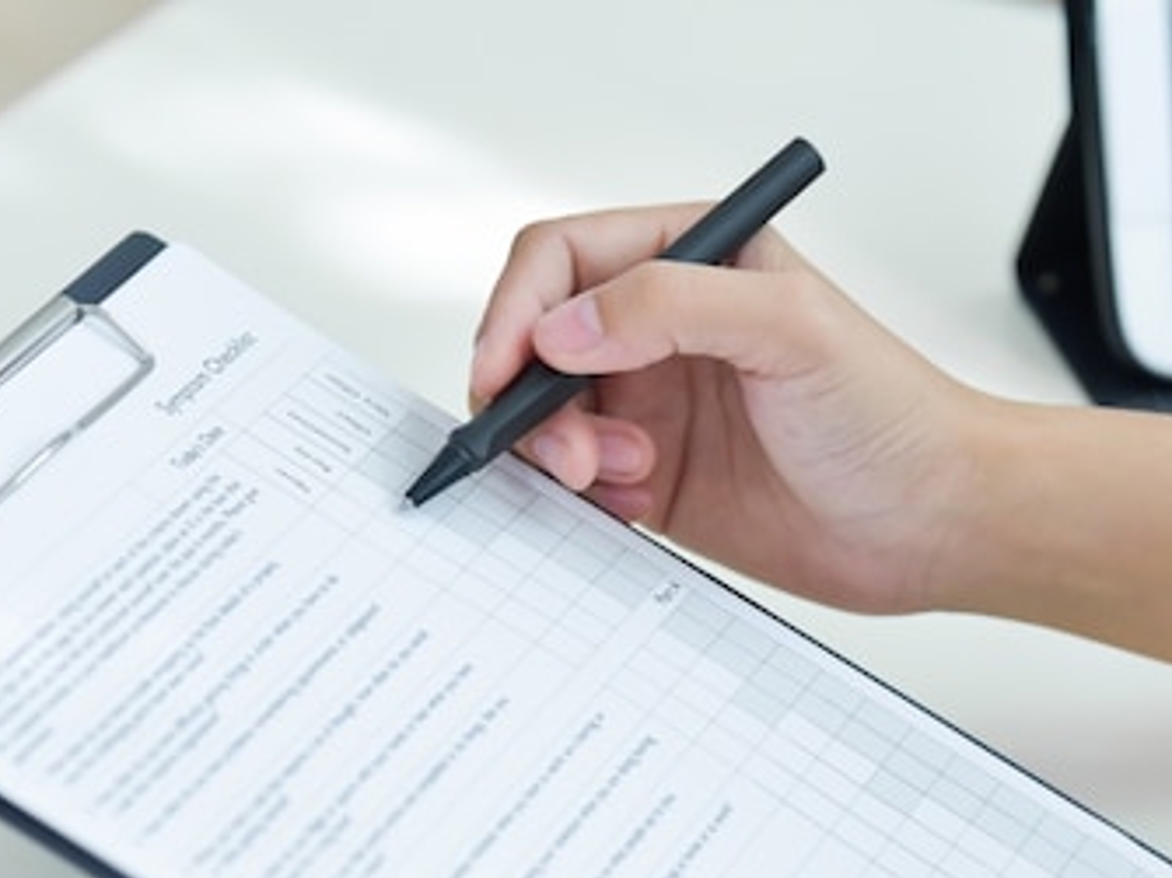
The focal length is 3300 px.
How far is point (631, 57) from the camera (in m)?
0.933
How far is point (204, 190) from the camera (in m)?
0.880
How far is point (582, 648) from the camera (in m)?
0.711
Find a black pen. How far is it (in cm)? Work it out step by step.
Location: (561, 386)
Opposite edges: (411, 501), (813, 148)
Size in pixels = √((813 - 411)² + (501 - 148)²) = 535 px
Real size ≈ 12.0 cm
Distance from the camera = focal length × real size / size in pixels = 3300 × 12.0 / 535 = 74.0 cm
